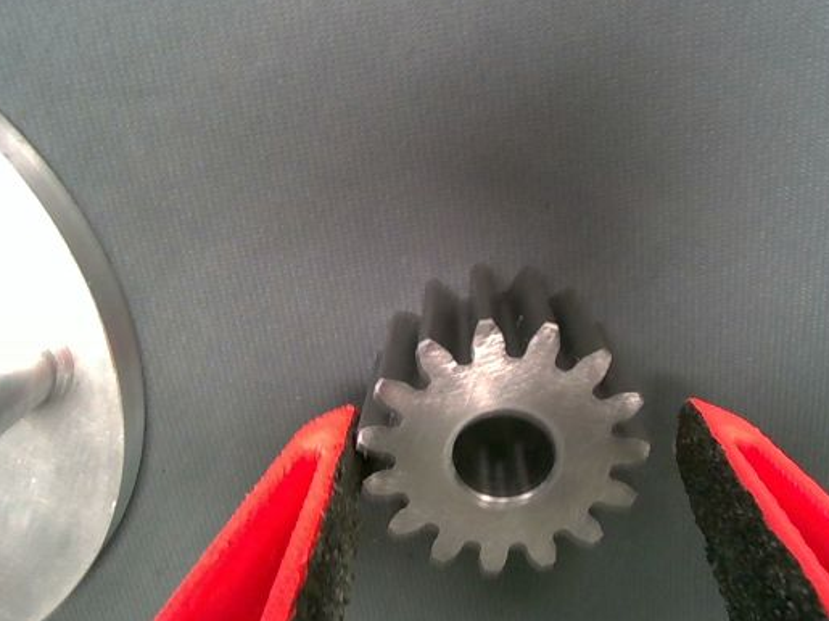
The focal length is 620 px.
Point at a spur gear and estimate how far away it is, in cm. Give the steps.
Position in the image: (504, 481)
Edges: (383, 496), (608, 352)
Size in pixels = sqrt((608 - 383)^2 + (496 - 352)^2) = 267 px
Actual size ≈ 3.7 cm
Depth = focal length * actual size / size in pixels = 620 * 3.7 / 267 = 8.6 cm
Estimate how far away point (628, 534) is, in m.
0.12
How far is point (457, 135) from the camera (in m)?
0.10
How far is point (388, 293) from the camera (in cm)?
10.5
